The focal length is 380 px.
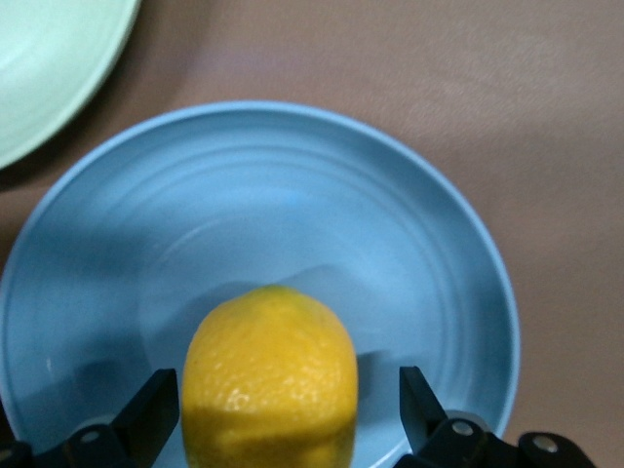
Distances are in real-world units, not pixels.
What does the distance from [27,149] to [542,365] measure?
0.218m

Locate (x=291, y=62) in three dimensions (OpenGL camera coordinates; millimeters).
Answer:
(-9, 66, -143)

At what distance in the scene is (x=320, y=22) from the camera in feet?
0.460

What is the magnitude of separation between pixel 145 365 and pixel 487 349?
138 mm

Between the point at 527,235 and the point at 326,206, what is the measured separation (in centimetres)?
8.5

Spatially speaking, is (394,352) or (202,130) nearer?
(202,130)

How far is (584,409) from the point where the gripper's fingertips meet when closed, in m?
0.135

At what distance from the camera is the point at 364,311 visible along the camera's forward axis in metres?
0.149

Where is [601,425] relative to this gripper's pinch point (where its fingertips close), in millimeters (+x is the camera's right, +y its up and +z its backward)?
(141, -27, -7)

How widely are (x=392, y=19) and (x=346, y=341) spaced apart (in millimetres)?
119

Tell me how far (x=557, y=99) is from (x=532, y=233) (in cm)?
5.3

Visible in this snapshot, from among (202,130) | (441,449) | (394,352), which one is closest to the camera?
(441,449)

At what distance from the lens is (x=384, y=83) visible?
14.4cm

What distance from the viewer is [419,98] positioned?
5.72 inches

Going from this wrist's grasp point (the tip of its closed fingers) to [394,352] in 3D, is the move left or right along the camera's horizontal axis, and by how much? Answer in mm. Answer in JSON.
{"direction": "right", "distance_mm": 43}

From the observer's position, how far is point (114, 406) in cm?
15.6

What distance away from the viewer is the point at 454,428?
10.4 centimetres

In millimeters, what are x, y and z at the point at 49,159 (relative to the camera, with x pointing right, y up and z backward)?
(-105, 30, -147)

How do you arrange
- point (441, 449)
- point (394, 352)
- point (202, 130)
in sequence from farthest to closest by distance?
point (394, 352) > point (202, 130) > point (441, 449)

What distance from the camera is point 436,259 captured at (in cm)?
14.5

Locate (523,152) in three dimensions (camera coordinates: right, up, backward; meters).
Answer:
(0.083, 0.033, -0.149)

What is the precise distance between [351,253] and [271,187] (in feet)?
0.131

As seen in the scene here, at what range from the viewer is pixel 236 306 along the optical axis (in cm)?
12.6

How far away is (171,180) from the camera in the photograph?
0.139 m

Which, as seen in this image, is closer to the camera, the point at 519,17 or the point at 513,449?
the point at 513,449

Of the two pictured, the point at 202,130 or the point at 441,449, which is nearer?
the point at 441,449

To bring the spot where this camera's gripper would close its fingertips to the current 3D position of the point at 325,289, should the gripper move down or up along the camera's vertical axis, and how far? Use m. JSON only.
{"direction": "up", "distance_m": 0.039}
